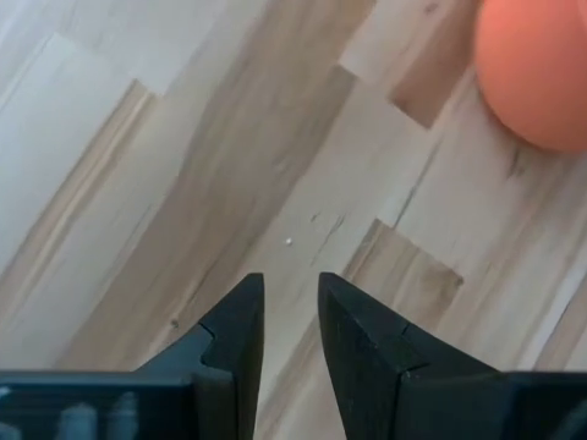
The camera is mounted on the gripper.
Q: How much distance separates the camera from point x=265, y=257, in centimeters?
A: 14.2
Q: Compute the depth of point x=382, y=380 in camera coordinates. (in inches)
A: 2.6
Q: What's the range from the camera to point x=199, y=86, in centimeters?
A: 13.7
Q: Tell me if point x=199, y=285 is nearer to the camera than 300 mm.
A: yes
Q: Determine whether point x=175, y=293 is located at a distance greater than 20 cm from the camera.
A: no
